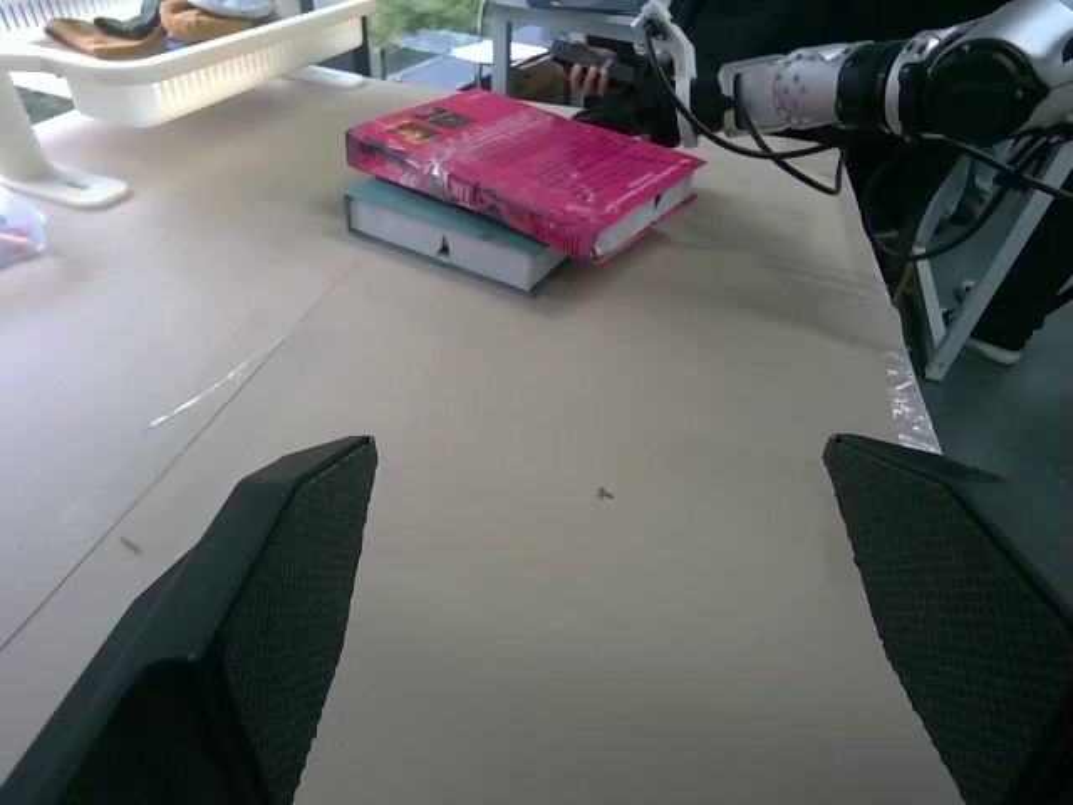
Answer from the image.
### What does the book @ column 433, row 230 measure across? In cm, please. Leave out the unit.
3.8

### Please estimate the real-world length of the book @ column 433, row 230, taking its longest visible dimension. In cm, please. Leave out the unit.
15.3

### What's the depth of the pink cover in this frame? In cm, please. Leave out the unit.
45.6

